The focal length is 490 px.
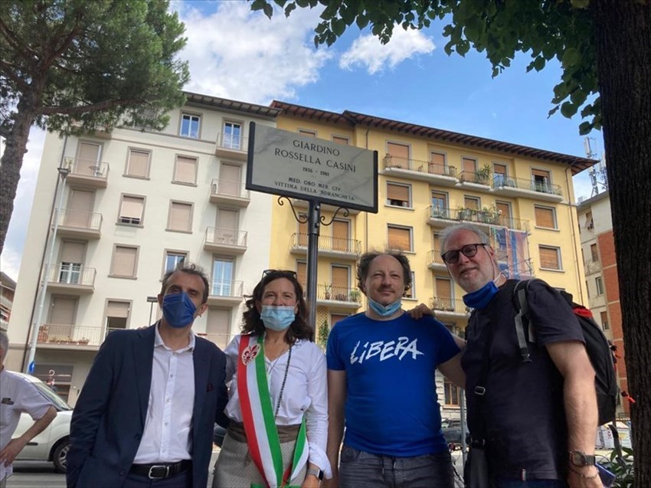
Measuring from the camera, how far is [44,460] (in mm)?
8883

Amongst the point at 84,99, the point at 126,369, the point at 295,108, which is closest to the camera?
the point at 126,369

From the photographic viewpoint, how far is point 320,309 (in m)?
26.3

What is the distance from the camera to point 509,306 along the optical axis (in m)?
2.36

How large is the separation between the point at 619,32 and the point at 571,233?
33.3 meters

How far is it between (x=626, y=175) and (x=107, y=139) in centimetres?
2742

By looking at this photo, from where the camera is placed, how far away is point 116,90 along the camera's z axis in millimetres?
11445

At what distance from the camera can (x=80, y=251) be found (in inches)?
971

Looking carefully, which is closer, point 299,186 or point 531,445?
point 531,445

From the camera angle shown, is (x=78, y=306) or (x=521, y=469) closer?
(x=521, y=469)

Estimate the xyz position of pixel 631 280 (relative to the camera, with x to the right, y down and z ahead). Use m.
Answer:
(1.39, 0.17, 2.24)

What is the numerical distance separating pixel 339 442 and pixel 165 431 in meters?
0.99

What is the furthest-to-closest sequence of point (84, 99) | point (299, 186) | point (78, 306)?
point (78, 306), point (84, 99), point (299, 186)

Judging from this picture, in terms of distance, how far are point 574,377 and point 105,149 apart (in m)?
27.6

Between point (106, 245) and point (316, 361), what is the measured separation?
24.7 m

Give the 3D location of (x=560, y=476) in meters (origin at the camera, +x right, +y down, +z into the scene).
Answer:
(0.96, 0.95, 2.02)

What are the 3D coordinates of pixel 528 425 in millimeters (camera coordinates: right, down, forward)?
(862, 772, 2092)

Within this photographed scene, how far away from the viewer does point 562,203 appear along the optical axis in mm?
32875

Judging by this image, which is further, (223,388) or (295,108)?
(295,108)

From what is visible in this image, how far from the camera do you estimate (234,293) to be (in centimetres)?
2553

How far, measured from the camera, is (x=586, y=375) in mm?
2062

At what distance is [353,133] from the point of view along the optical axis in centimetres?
2991

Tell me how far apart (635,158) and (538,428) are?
132 cm
